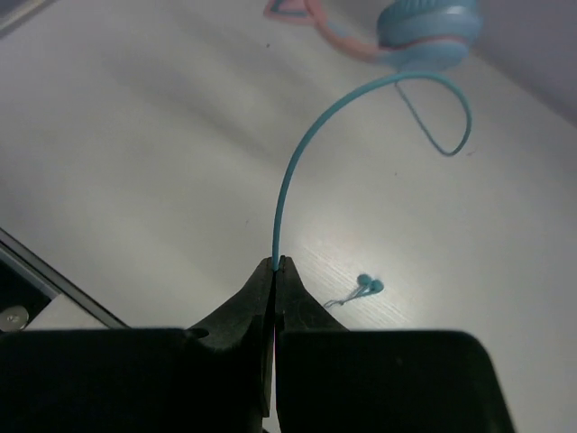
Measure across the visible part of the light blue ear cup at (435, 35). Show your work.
Real size ~ 8.5 cm
Opposite edges: (378, 35), (477, 35)
Apparent size = 477 - 378 = 99 px
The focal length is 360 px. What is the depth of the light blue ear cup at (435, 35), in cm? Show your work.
Depth = focal length * real size / apparent size = 360 * 8.5 / 99 = 30.9 cm
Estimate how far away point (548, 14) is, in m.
0.551
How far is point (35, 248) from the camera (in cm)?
42.2
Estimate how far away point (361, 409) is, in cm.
2.9
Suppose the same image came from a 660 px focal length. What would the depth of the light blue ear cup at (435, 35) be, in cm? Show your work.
Depth = focal length * real size / apparent size = 660 * 8.5 / 99 = 56.7 cm
